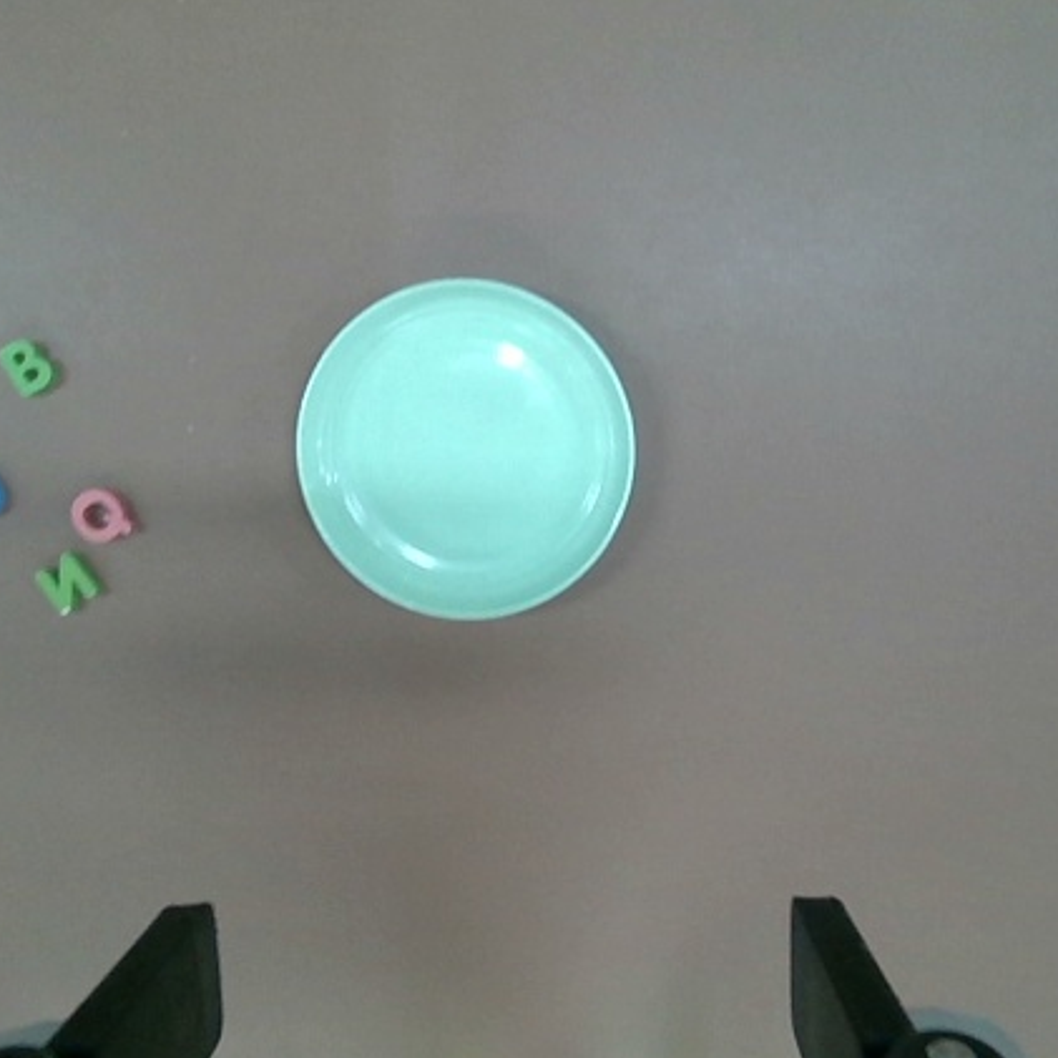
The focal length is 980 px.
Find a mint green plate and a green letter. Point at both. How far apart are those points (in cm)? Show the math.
Mint green plate: at (466, 433), depth ~ 58.8 cm
Green letter: at (69, 586), depth ~ 61.3 cm
Gap across the image ~ 27.1 cm
Depth gap = 61.3 - 58.8 = 2.5 cm
Straight-line distance = sqrt(gap across the image**2 + depth gap**2) = sqrt(27.1**2 + 2.5**2) = 27.2 cm
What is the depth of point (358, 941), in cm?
66.5
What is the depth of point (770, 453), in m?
0.589
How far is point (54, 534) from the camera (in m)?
0.612
